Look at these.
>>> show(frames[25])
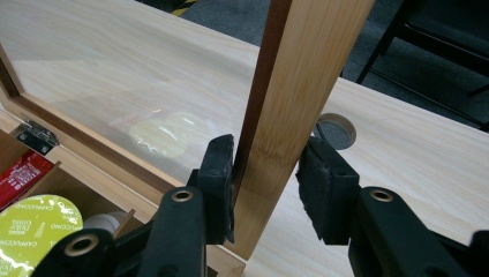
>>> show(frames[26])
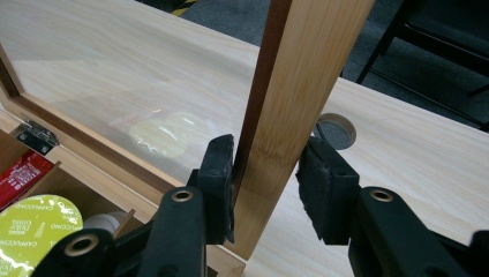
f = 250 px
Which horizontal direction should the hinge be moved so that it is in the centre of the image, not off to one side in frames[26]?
Right
